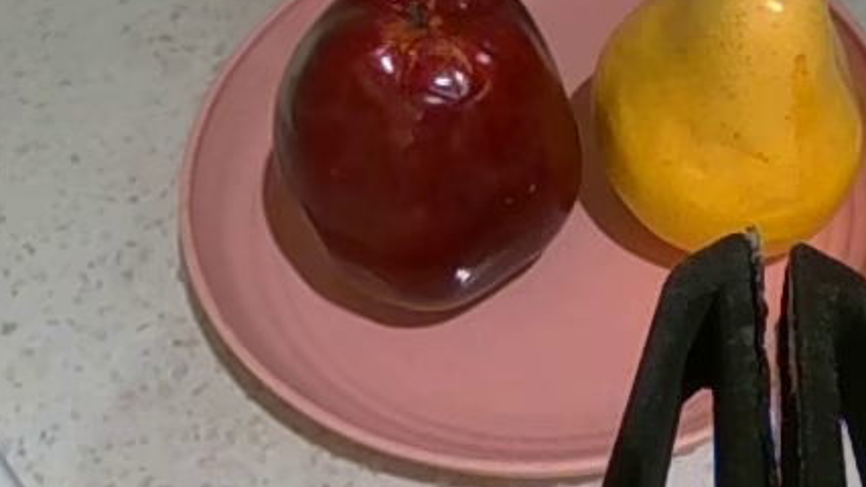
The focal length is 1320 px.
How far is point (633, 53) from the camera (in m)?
0.321
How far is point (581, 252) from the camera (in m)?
0.344
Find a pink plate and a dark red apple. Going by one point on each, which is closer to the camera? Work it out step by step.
Pink plate: at (483, 394), depth ≈ 32.4 cm
Dark red apple: at (428, 130), depth ≈ 28.3 cm
Depths: 28.3 < 32.4
Closer to the camera: dark red apple
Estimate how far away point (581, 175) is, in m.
0.324
